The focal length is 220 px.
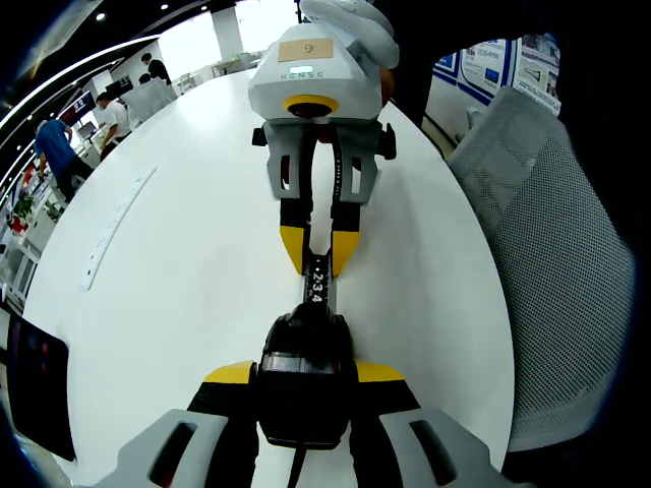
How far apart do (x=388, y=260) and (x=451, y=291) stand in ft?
0.238

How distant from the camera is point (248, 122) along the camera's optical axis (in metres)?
0.415

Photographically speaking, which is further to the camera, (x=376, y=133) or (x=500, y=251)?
(x=500, y=251)

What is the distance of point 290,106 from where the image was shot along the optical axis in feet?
0.307

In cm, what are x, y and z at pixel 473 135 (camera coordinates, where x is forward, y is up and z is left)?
(23.1, 19.8, -25.1)

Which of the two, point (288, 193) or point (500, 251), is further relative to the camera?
point (500, 251)

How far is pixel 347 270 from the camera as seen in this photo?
0.201 m

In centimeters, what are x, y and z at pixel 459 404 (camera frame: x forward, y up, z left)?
(12.6, -12.4, -12.5)

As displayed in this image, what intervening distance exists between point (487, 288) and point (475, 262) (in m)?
0.033

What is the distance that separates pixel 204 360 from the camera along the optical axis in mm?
162

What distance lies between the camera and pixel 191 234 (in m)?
0.239

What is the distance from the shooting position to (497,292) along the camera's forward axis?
0.175 m

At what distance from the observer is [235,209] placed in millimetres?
253

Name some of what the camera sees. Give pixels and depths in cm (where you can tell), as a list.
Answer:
- grey mesh chair (554, 254)
- power strip (111, 229)
- blade (317, 285): 18.2 cm
- case (302, 382): 7.6 cm

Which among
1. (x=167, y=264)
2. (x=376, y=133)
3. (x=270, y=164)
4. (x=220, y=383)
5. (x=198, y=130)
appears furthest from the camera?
(x=198, y=130)

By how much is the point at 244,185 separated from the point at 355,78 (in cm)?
24.0

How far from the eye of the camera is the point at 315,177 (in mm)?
276

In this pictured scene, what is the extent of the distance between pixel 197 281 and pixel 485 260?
1.054 feet
